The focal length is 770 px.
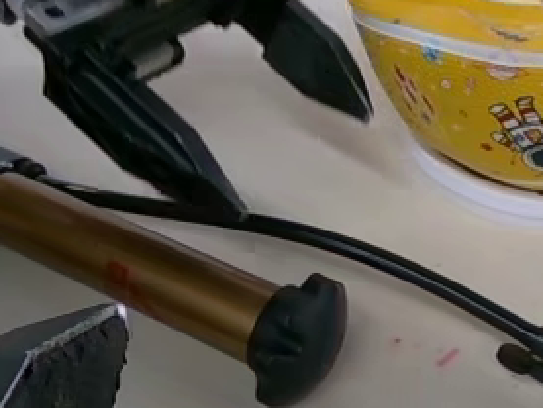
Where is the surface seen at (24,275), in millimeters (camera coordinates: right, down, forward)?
(-94, 28, 296)

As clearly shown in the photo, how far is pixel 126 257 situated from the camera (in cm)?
26.7

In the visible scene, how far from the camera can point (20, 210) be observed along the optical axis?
0.286 m

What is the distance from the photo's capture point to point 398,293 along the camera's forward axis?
0.287 metres

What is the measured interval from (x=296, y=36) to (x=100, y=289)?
0.399 ft

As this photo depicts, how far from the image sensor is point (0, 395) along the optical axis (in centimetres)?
6.9

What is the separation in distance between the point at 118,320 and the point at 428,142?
0.241 meters

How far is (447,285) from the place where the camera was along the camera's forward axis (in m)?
0.279

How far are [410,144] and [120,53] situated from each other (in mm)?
152

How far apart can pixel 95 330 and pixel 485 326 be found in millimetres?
209

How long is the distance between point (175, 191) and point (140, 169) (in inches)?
0.63

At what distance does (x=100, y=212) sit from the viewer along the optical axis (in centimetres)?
28.3

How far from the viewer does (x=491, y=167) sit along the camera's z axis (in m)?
0.301

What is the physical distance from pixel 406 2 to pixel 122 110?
0.392ft

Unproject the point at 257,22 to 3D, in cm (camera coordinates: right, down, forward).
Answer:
(-0.5, -7.1, 31.2)

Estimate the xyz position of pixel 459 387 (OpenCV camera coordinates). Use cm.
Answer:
(6.4, 6.2, 25.3)

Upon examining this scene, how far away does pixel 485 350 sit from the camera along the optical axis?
26.5cm

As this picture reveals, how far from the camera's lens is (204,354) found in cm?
26.5
